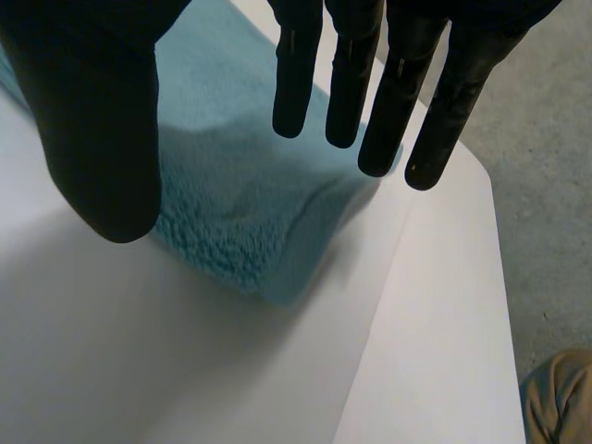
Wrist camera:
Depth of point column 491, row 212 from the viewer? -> Approx. 48.0 centimeters.
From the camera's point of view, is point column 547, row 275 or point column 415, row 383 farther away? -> Point column 547, row 275.
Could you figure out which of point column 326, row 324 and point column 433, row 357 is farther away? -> Point column 433, row 357.
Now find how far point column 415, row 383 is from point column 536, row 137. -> Approx. 56.1 centimeters.
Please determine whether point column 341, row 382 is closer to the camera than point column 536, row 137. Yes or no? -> Yes.
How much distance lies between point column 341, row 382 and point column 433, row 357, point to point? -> Approx. 8.2 centimeters.
